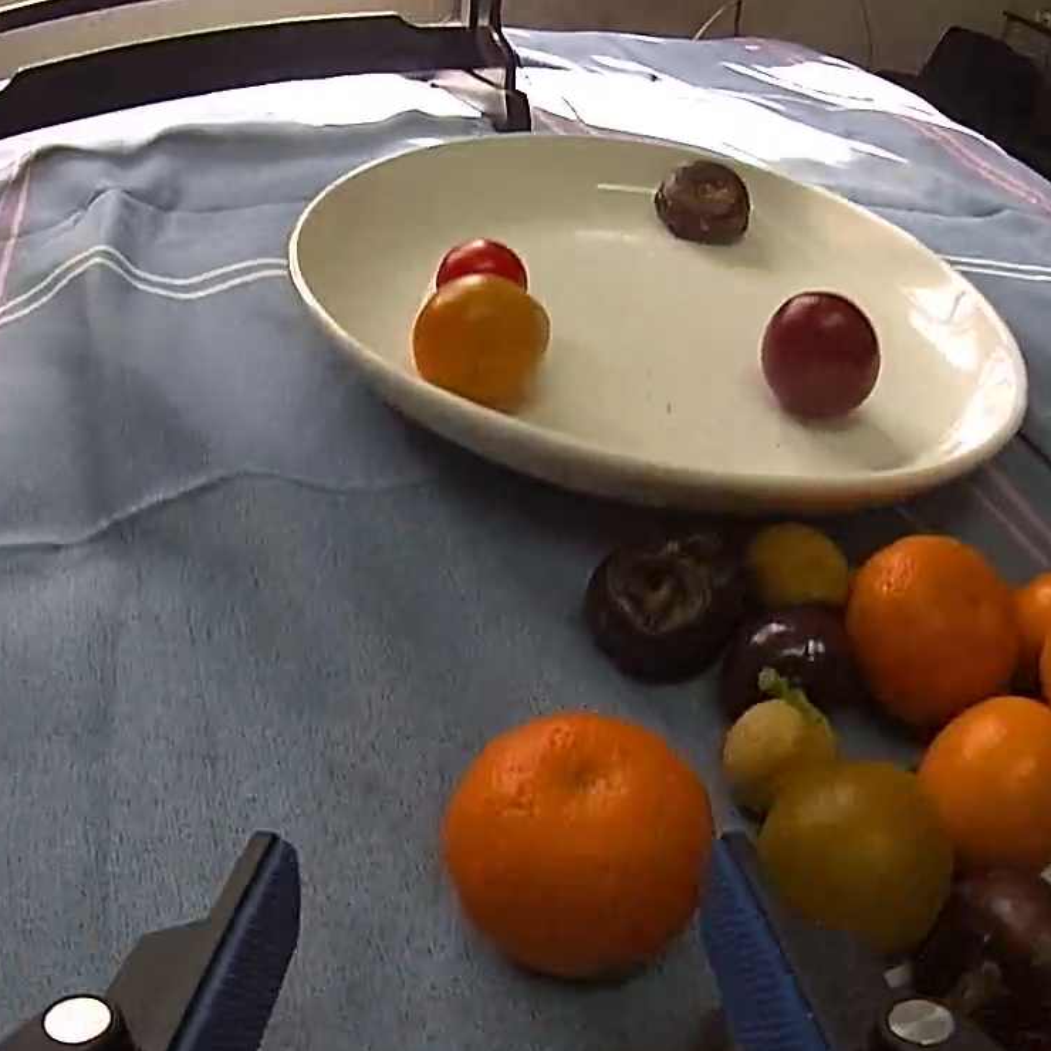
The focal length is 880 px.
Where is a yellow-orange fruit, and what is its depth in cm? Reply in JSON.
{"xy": [479, 340], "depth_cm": 23.5}
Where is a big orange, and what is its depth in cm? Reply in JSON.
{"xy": [577, 841], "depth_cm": 13.1}
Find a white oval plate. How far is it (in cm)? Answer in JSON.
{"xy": [648, 415], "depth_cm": 25.4}
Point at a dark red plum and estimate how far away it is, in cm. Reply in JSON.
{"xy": [818, 354], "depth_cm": 24.2}
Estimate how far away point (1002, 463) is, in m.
0.265
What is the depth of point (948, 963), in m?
0.132
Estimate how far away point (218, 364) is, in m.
0.266
